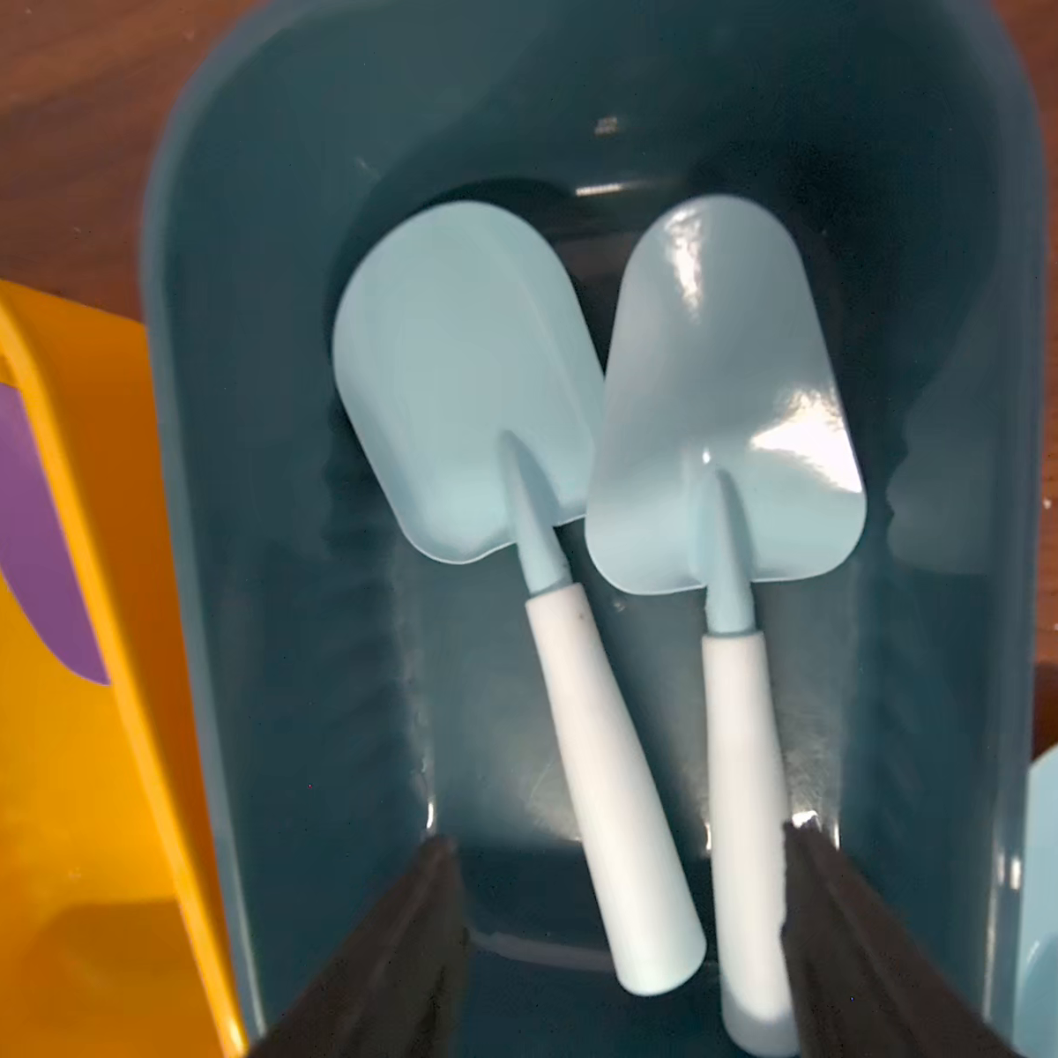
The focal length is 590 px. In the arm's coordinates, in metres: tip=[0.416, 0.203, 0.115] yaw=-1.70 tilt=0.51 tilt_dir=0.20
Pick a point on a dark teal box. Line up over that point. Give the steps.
Dark teal box: at (242, 458)
Spot straight below the gripper: (651, 716)
Error right in the picture ≈ -0.093 m
Error up in the picture ≈ 0.068 m
Picture right, in the arm's axes = (cos(yaw), sin(yaw)) = (cos(-1.70), sin(-1.70)) = (-0.129, -0.992)
Picture up, in the arm's axes = (-sin(yaw), cos(yaw)) = (0.992, -0.129)
Move = error right × picture right + error up × picture up = -0.093 × (-0.129, -0.992) + 0.068 × (0.992, -0.129) = (0.079, 0.083) m
Target = tip + move = (0.416, 0.203) + (0.079, 0.083) = (0.495, 0.286) m
Distance to move = √(0.079² + 0.083²) = 0.115 m
Lined up already (within 0.02 m)? 0.115 ≥ 0.02, so no
